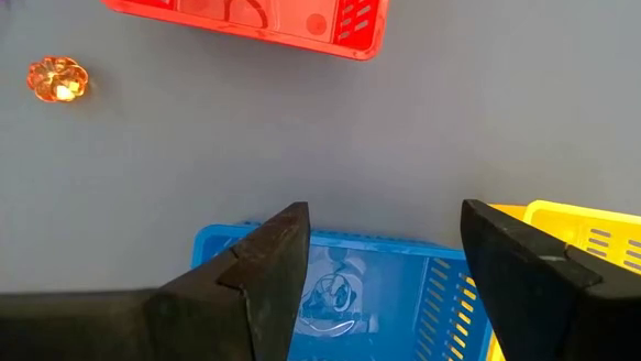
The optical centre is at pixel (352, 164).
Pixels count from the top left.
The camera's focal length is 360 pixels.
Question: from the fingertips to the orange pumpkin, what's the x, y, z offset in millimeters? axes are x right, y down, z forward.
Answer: (-152, -58, 60)

